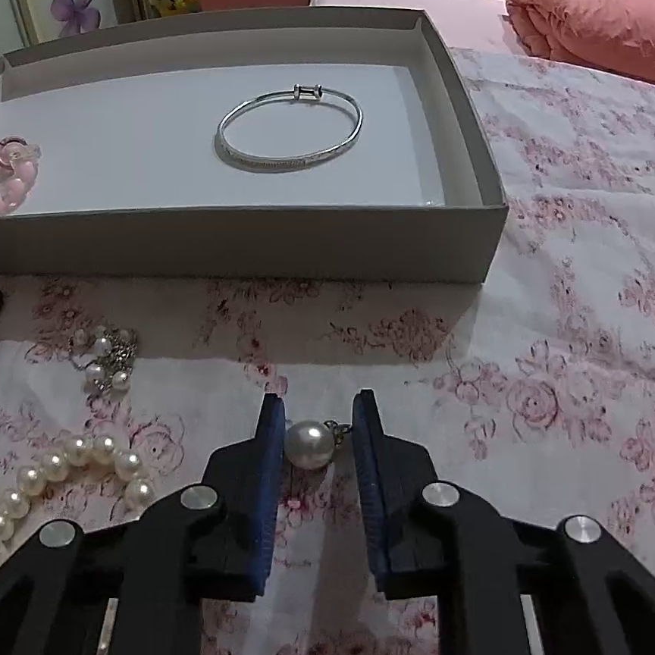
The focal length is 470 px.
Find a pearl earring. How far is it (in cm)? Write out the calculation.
Pixel: (309, 444)
Opposite edges: (312, 471), (318, 420)
Apparent size = √((318 − 312)² + (471 − 420)²) = 51 px
Physical size ≈ 1.4 cm
Depth = focal length × physical size / apparent size = 470 × 1.4 / 51 = 12.9 cm
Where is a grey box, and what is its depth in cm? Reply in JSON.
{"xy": [169, 246], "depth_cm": 15.0}
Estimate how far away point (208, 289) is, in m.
0.163
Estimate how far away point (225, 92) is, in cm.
25.9
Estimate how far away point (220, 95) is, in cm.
25.6
